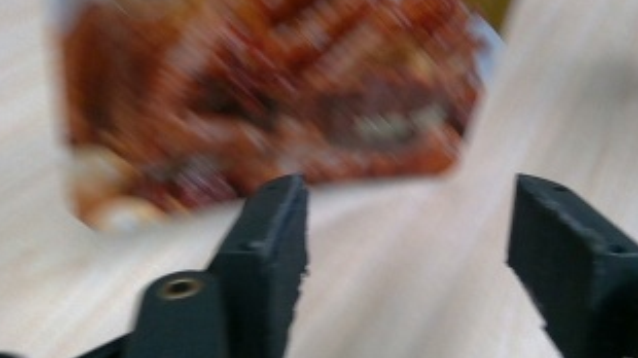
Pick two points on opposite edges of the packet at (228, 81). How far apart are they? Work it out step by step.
True span ≈ 16.0 cm
Edges: (64, 81), (482, 81)
Span in the image = 482 − 64 = 418 px
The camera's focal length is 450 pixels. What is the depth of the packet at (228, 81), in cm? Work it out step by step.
Distance from the camera = focal length × true span ÷ span in the image = 450 × 16.0 ÷ 418 = 17.2 cm
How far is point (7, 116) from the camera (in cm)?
22.3
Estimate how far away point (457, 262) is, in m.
0.199
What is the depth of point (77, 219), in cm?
19.3
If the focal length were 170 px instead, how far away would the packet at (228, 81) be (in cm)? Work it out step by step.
Distance from the camera = focal length × true span ÷ span in the image = 170 × 16.0 ÷ 418 = 6.5 cm
